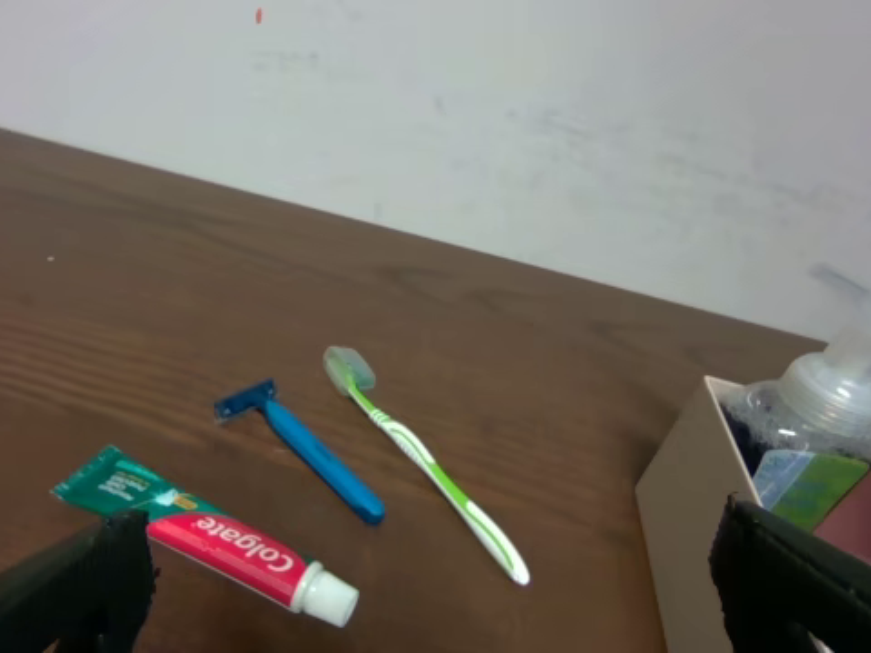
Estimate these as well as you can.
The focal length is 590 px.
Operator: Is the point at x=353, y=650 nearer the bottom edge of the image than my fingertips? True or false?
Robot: true
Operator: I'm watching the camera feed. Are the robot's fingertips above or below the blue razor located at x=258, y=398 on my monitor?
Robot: below
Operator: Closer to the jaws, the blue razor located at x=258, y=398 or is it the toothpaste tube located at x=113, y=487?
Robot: the toothpaste tube
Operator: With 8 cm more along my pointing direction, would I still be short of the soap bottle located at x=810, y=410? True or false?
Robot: true
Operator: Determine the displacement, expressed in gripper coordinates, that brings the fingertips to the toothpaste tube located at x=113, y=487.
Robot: left: 14.4 cm, down: 11.5 cm, forward: 14.2 cm
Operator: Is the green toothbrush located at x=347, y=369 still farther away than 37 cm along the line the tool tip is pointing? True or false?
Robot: false
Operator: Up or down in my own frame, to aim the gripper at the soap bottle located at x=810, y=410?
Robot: down
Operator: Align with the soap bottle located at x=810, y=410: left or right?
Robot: right
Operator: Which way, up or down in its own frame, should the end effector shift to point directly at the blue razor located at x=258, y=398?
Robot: down
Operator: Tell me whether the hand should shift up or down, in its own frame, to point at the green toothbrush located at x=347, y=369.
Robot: down
